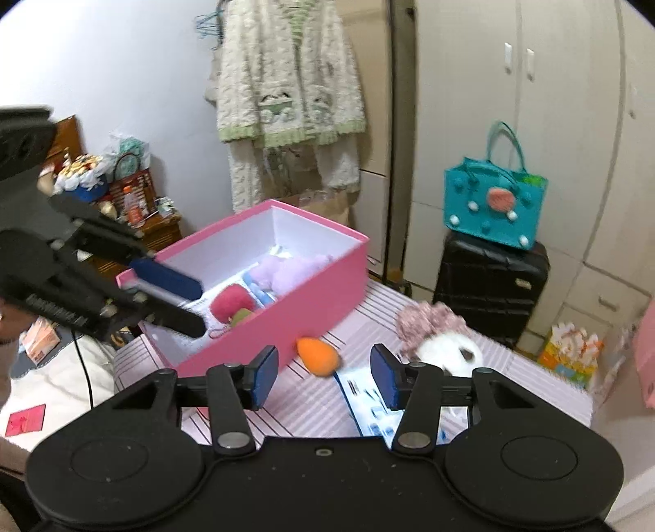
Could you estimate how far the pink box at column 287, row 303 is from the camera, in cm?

The camera is 31.9 cm from the pink box at column 287, row 303.

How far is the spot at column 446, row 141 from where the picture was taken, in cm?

I'd say 90.2 cm.

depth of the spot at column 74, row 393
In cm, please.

54.8 cm, roughly.

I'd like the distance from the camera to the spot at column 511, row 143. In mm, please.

758 mm or so.

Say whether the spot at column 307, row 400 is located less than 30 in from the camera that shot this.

yes

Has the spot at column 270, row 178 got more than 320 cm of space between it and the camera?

no

